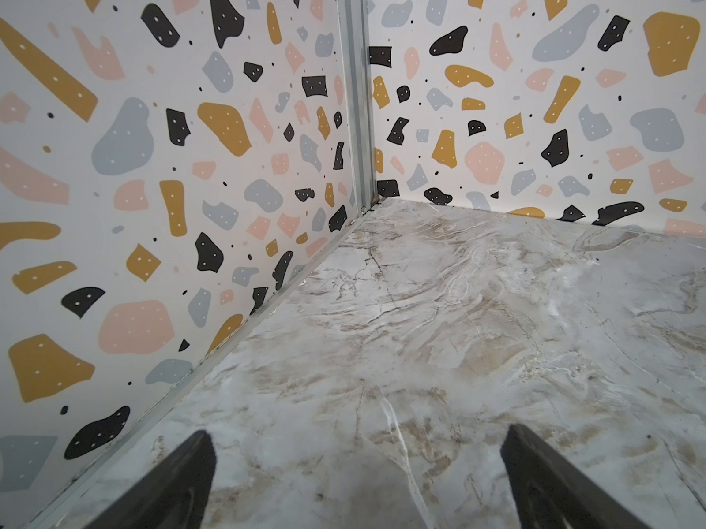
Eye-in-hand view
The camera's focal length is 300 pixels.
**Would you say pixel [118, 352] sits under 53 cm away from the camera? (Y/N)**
Y

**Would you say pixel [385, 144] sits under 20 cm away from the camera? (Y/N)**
N

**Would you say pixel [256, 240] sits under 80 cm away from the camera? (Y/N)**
Y

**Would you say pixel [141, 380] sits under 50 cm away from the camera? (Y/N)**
Y

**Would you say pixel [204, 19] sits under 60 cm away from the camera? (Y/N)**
Y

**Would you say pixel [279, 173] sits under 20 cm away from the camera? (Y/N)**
N

